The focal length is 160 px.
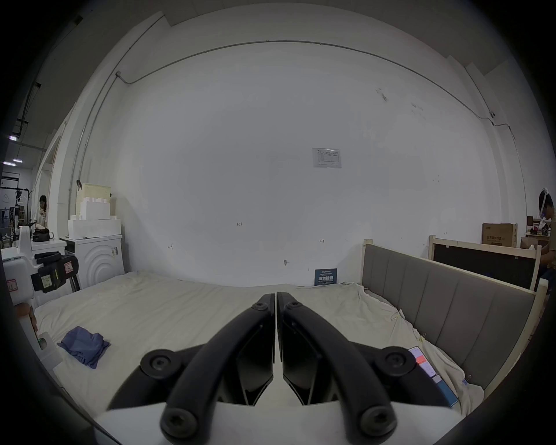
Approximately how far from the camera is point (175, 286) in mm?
1004

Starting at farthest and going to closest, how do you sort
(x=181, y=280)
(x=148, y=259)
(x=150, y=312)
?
(x=148, y=259), (x=181, y=280), (x=150, y=312)

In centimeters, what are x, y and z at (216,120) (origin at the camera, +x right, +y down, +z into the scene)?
(-54.1, -89.8, 120.1)

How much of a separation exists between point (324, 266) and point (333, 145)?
0.954 meters

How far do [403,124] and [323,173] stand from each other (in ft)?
3.641

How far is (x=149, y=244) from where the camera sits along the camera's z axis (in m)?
1.225

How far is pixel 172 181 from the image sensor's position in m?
1.216

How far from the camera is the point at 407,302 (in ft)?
1.784

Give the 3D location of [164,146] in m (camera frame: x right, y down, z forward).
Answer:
(-1.089, -0.731, 1.217)

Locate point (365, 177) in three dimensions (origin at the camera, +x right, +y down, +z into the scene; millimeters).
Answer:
(708, -368, 1179)

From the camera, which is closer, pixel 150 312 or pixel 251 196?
pixel 150 312

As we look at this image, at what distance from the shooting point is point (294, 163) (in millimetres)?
1193

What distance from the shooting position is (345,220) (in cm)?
118.9

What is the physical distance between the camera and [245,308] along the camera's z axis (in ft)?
2.661

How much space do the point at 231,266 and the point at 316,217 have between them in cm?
74.0

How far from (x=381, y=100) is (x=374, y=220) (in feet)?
4.111

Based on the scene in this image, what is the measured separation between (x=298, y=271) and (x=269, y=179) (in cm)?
72.3

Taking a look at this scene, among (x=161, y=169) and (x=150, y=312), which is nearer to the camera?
(x=150, y=312)

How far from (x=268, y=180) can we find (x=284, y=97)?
2.658 ft

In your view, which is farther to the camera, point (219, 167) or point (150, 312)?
point (219, 167)

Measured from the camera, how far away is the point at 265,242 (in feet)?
3.946

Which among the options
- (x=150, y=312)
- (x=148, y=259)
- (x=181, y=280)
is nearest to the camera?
(x=150, y=312)

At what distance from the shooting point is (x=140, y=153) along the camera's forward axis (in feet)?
4.021
